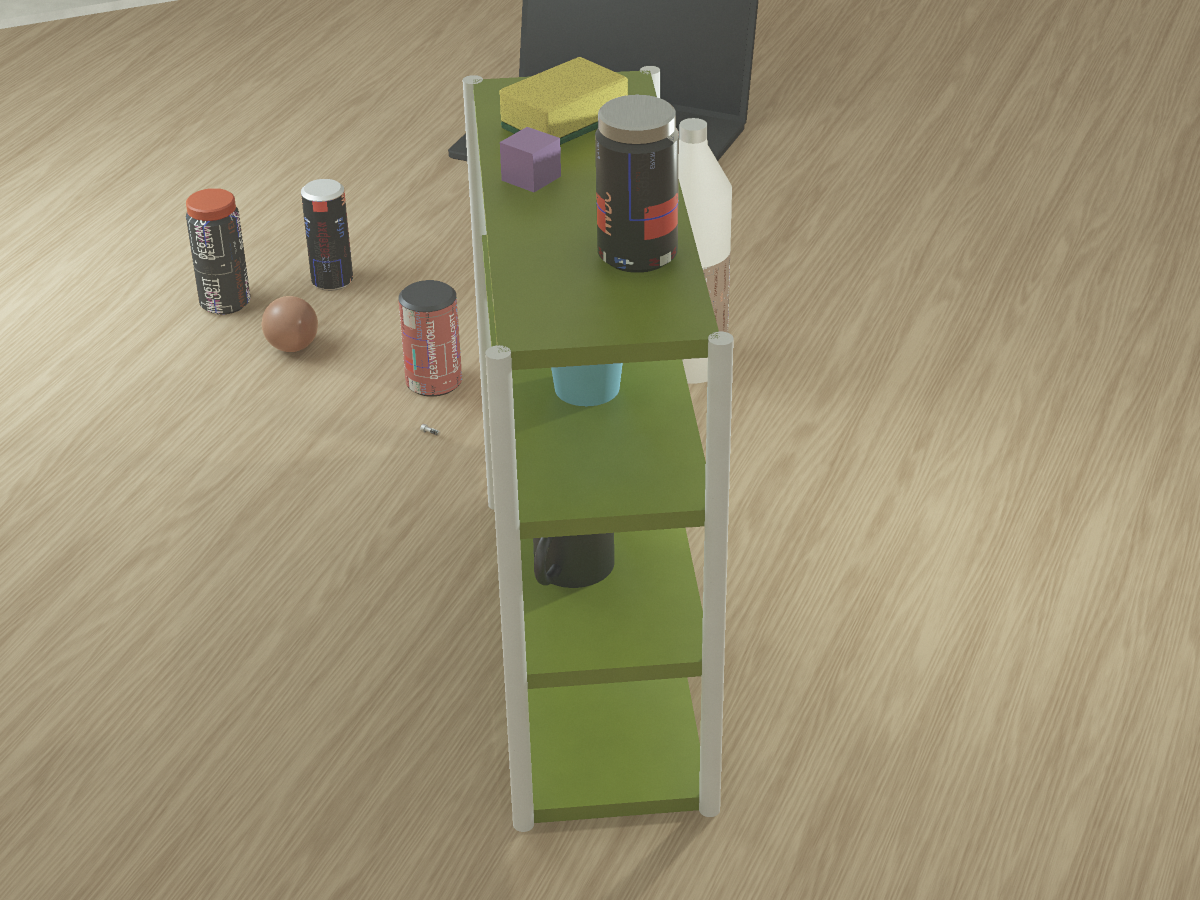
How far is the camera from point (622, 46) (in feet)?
9.39

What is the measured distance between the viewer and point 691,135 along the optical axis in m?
2.16

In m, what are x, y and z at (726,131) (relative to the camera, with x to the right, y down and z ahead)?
(0.179, -0.451, 2.809)

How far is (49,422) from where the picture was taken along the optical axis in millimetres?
2268

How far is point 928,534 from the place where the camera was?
2.08 meters

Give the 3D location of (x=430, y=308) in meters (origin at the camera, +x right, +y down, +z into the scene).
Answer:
(-0.190, -0.159, 2.228)

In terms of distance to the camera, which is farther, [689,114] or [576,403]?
[689,114]

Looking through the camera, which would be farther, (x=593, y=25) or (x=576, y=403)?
(x=593, y=25)

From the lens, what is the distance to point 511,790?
1.72m

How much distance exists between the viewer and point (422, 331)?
2.24m

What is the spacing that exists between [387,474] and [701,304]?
2.449 ft

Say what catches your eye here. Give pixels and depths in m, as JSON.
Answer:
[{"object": "can", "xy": [327, 234], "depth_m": 2.444}, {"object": "jar", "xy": [637, 183], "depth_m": 1.500}]

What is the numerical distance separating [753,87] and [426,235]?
627 millimetres

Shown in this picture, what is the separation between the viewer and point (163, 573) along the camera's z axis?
6.704 feet

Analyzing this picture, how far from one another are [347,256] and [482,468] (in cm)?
43.6

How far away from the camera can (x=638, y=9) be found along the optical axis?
9.288 feet

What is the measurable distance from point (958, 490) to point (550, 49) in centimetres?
109.7

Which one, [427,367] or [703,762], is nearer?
[703,762]
